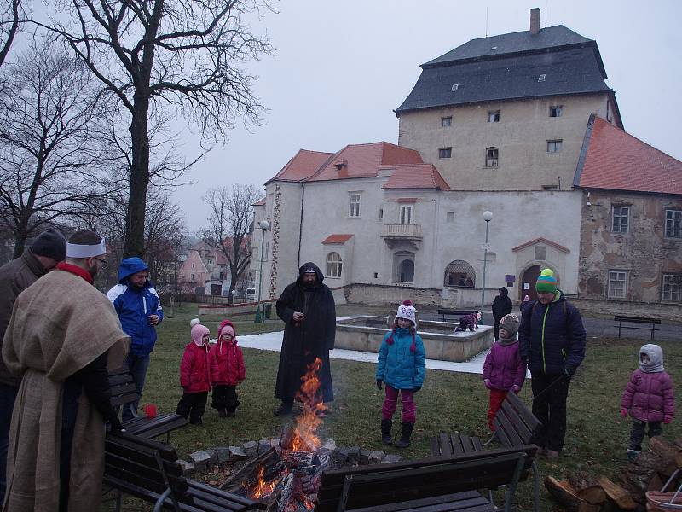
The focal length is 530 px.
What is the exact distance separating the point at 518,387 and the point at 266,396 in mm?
3865

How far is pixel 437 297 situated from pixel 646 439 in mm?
26007

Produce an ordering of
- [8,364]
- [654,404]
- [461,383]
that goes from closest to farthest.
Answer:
[8,364] → [654,404] → [461,383]

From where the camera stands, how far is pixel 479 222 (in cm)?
3397

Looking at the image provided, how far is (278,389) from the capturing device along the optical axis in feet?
23.0

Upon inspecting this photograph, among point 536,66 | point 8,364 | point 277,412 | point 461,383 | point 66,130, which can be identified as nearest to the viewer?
point 8,364

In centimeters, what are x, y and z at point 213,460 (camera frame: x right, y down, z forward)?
(-122, 195, 507)

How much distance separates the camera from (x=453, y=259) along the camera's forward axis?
35.0m

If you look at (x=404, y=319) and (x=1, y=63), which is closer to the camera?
(x=404, y=319)

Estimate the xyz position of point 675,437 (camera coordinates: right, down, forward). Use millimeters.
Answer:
(4205, 2277, 6676)

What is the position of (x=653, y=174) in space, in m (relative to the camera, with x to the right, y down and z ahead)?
(18.54, -4.83, 31.52)

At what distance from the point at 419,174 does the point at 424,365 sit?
1261 inches

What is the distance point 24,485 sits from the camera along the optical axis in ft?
9.80

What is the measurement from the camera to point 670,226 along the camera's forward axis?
99.7 ft

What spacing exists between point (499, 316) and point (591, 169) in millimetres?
21270

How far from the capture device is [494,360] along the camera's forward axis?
6418mm

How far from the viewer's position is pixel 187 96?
1165 centimetres

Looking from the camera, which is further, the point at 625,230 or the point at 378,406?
the point at 625,230

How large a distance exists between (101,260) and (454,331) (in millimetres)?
13200

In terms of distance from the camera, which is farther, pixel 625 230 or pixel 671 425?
pixel 625 230

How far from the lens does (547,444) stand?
5805 millimetres

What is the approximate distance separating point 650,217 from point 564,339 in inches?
1154

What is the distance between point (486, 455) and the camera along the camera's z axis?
328 cm
